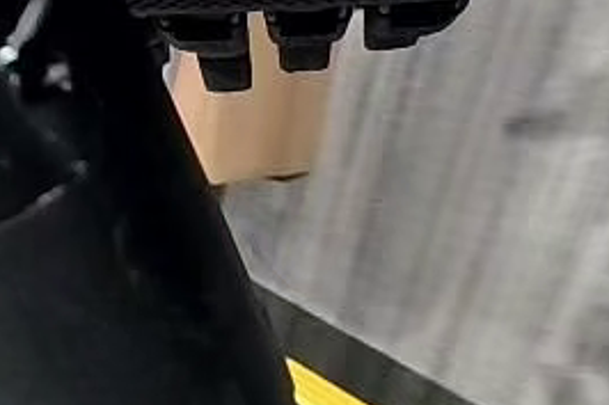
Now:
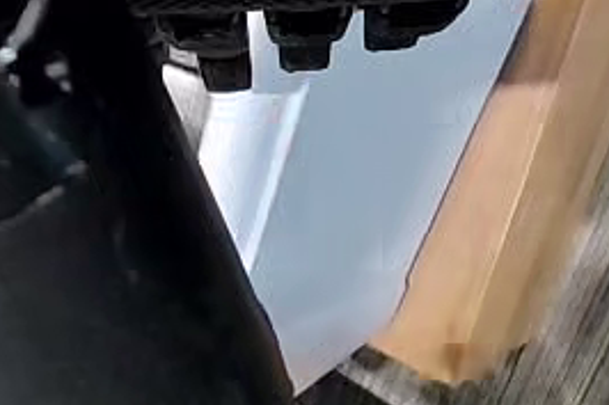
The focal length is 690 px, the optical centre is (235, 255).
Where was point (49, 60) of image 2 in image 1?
on the gripper
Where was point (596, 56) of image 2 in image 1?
out of view
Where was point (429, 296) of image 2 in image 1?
hidden
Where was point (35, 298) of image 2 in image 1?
on the gripper
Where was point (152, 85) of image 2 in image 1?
on the gripper
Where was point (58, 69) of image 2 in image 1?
on the gripper
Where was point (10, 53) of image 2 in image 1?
on the gripper
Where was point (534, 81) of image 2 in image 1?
out of view
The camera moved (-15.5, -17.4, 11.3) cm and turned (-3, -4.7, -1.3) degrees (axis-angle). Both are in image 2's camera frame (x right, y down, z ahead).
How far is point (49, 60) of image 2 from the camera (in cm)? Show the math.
Match in image 1: it moves with the camera, so can't triangulate
Depth by eye ≈ 6.2 cm
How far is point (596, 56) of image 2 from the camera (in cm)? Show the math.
Match in image 1: out of view, so can't triangulate
Depth by eye ≈ 54.0 cm
